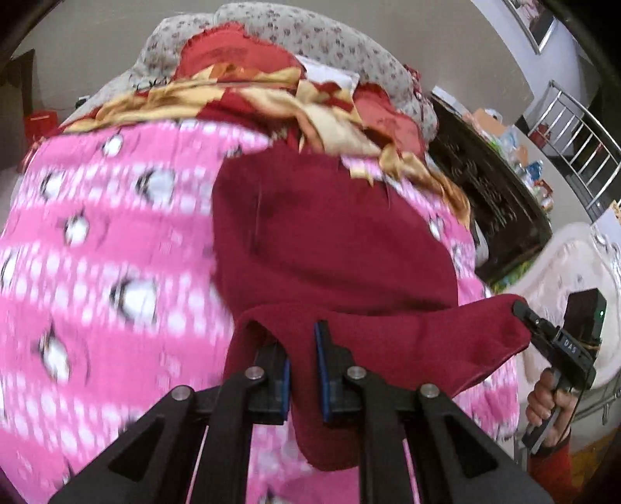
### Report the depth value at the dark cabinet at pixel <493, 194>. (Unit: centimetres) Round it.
Approx. 83 centimetres.

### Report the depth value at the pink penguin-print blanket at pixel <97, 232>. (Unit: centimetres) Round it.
Approx. 19 centimetres.

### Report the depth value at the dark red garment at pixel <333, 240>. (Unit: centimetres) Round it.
Approx. 27 centimetres.

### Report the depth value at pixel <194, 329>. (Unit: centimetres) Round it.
Approx. 20 centimetres.

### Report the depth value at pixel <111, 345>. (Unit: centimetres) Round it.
Approx. 16 centimetres.

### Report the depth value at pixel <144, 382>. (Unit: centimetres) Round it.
Approx. 16 centimetres.

